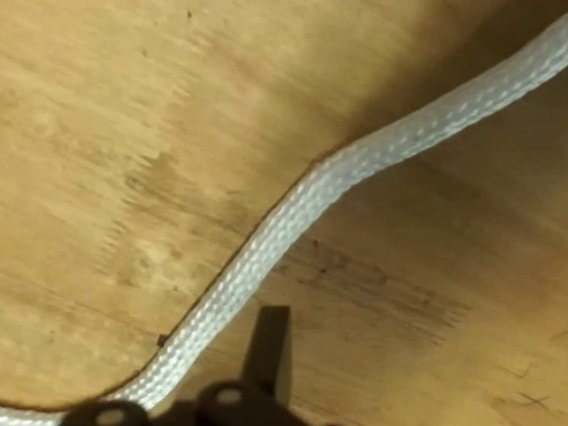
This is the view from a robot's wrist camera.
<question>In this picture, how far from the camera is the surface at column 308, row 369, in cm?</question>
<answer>27.1 centimetres</answer>
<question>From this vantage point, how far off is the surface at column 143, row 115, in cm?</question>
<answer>23.7 centimetres</answer>
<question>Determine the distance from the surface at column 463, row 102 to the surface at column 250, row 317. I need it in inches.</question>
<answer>4.6 inches</answer>
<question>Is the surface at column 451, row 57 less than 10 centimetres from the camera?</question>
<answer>No</answer>
